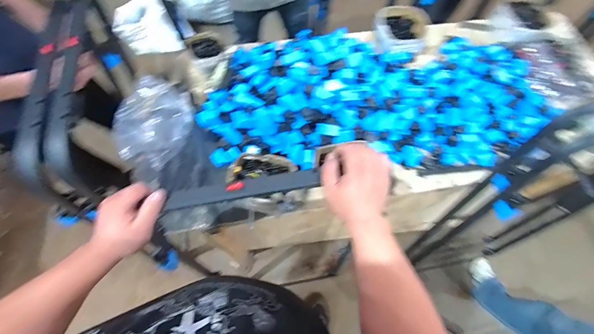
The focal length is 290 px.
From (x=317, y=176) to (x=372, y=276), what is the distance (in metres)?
0.171

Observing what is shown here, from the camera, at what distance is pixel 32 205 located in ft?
5.276

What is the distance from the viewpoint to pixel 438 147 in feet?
2.806

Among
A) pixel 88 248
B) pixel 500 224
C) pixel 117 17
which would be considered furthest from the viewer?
pixel 117 17

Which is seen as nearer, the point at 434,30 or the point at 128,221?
the point at 128,221

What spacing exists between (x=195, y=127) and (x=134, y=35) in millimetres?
1292

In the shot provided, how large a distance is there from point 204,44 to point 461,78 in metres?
0.817

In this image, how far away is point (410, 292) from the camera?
376 millimetres

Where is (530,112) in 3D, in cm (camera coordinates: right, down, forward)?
(72.1, -16.9, 90.9)

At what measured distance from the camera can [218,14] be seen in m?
2.000

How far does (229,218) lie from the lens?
791 millimetres

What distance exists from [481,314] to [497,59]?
1.112 meters

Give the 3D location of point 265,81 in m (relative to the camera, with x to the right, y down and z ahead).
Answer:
(-0.088, -0.238, 0.818)

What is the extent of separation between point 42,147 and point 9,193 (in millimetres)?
1482

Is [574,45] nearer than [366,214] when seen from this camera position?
No

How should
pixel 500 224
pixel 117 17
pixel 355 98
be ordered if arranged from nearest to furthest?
pixel 355 98
pixel 500 224
pixel 117 17

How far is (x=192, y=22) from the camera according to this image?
2.003 meters

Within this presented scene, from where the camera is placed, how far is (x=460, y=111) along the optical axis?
2.861 feet

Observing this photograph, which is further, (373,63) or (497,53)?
(497,53)

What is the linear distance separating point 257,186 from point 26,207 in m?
1.798

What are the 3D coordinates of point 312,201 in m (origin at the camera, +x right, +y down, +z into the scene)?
(0.041, 0.094, 0.800)

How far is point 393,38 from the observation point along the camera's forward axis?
977mm

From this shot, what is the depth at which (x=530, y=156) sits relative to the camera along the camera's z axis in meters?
0.674
